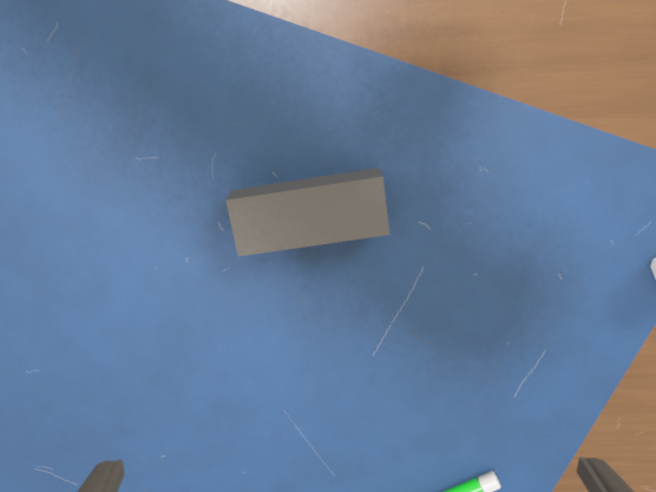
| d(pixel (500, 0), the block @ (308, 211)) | 13.8 centimeters. |
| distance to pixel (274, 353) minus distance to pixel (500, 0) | 6.6 centimeters. |
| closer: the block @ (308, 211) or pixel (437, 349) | The block @ (308, 211). |
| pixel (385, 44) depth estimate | 29.0 centimeters. |
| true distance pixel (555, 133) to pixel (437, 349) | 13.9 centimeters. |
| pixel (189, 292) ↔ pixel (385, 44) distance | 17.3 centimeters. |
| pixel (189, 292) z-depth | 33.4 centimeters. |
